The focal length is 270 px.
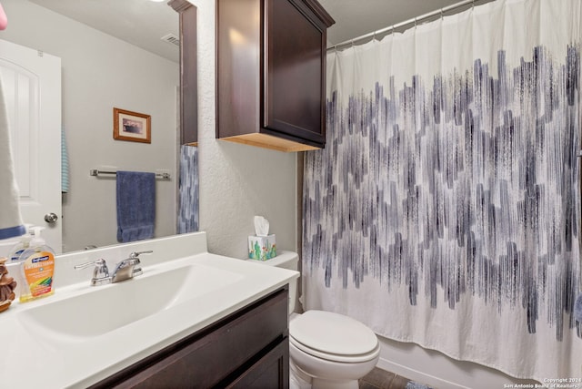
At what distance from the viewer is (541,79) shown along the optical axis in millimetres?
1271

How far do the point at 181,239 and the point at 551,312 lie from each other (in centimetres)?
175

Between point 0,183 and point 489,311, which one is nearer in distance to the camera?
point 0,183

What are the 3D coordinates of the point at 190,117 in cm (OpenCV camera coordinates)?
(-47, -36, 126)

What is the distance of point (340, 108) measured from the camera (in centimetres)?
185

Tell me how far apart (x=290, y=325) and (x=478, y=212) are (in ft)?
3.83

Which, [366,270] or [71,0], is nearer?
[71,0]

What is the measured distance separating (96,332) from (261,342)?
0.48 m

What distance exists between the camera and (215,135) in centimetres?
133

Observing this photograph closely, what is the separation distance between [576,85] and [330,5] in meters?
1.40

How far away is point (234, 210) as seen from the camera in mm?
1450

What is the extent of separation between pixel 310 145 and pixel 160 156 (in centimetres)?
81

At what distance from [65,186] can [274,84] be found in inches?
34.8

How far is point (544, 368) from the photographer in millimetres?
1282

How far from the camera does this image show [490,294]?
4.58 feet

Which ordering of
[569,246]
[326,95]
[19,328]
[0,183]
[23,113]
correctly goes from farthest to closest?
[326,95] → [569,246] → [23,113] → [19,328] → [0,183]

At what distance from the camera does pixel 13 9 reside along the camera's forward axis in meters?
0.78

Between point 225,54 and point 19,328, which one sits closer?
point 19,328

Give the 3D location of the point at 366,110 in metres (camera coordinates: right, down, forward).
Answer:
(0.49, -0.55, 1.74)

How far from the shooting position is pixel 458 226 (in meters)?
1.46

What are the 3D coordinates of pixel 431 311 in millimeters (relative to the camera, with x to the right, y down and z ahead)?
(814, 675, 1548)

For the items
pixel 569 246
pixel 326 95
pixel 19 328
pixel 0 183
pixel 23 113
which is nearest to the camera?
pixel 0 183

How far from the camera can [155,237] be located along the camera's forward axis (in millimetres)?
1118
